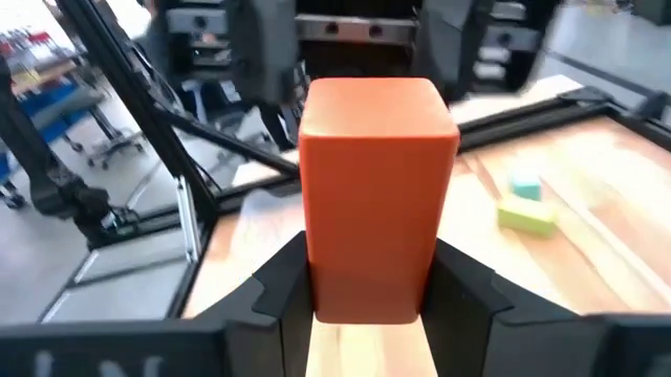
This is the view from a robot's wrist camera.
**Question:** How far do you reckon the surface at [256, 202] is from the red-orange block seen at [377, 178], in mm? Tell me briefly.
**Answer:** The distance is about 474 mm.

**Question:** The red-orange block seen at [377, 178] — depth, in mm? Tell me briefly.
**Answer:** About 71 mm.

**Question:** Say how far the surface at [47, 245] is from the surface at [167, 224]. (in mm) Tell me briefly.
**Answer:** Approximately 2662 mm.

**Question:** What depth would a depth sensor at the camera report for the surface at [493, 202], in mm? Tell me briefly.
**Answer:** 478 mm or so.

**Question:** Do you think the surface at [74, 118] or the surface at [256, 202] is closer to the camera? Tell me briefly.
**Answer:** It's the surface at [256, 202].

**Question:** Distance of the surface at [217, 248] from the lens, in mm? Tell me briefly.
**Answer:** 585 mm from the camera.

